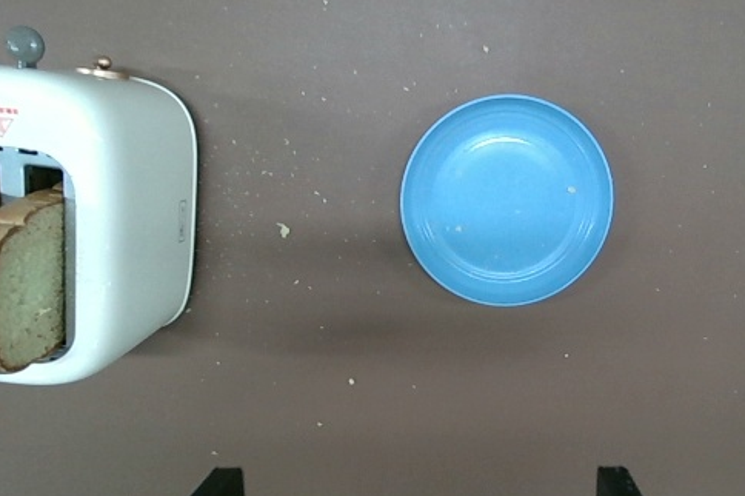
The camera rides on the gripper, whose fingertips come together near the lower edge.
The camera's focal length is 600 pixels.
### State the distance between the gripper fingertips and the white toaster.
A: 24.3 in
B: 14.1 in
B: 14.1 in

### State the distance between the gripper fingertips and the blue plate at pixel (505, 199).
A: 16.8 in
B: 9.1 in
A: 16.8 in

